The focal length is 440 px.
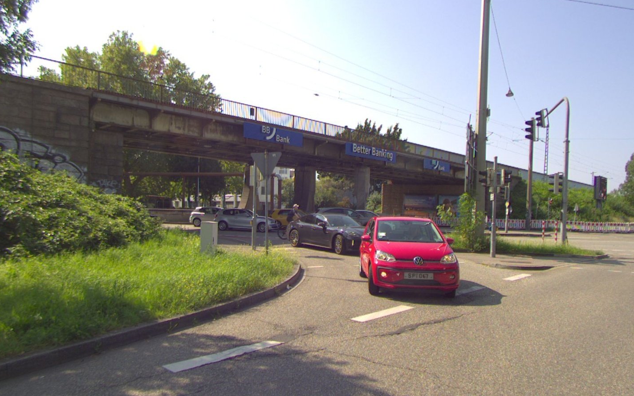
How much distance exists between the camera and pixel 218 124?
86.1ft

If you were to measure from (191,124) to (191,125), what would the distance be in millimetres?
83

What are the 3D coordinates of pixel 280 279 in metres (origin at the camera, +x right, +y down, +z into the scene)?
(-0.75, 1.61, 8.95)

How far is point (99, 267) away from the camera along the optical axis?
7.90 meters

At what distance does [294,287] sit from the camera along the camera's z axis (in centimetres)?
895

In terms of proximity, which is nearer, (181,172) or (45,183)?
(45,183)

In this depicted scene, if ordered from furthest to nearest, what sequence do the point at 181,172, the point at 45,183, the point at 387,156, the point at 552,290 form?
1. the point at 181,172
2. the point at 387,156
3. the point at 45,183
4. the point at 552,290

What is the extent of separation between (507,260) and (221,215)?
18342mm

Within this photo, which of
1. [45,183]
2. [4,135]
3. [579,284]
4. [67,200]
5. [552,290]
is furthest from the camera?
[4,135]

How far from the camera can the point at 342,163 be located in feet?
132

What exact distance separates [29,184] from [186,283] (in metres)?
7.31

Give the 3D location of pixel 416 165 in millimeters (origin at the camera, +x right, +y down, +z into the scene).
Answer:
(9285, -2863, 42752)

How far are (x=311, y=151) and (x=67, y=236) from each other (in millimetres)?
23686

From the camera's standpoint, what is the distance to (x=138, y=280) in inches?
265

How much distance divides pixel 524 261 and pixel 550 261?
167 cm

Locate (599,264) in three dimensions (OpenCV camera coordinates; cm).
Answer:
(837, 194, 1399)

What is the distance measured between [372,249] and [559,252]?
12192 mm

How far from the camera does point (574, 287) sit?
31.4 ft

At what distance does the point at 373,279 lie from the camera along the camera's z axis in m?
8.36

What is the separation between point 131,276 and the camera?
22.5 ft

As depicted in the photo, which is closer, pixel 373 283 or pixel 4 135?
pixel 373 283

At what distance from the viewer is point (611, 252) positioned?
18.4m

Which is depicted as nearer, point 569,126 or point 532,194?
point 569,126
